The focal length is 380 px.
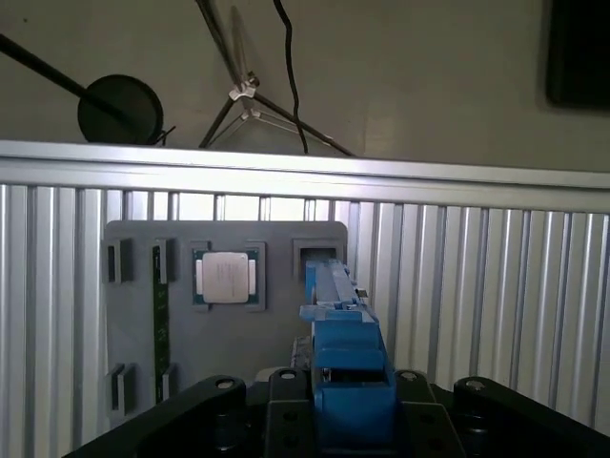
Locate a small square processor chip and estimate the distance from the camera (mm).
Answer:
(226, 278), 308 mm

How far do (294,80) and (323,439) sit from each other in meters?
1.170

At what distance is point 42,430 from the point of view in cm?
32.0

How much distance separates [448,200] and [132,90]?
1002mm

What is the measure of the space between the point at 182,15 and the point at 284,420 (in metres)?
1.296

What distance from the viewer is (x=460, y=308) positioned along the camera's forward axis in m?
0.349

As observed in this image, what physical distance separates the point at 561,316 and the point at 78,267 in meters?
0.445

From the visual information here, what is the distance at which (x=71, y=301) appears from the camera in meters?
0.323

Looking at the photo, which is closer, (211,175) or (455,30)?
(211,175)

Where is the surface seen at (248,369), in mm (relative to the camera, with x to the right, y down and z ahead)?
(-48, 115, 321)

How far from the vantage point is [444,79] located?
1.182 m

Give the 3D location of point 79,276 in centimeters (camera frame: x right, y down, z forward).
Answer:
(-19.5, 3.6, 32.4)

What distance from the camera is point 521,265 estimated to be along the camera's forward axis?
355mm

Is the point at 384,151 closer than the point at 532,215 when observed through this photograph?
No

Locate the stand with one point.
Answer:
(229, 363)

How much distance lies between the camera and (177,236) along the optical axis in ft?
1.053

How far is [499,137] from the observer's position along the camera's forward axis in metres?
1.191

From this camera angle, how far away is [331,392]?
9.9cm

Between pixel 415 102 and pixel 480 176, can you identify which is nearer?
pixel 480 176
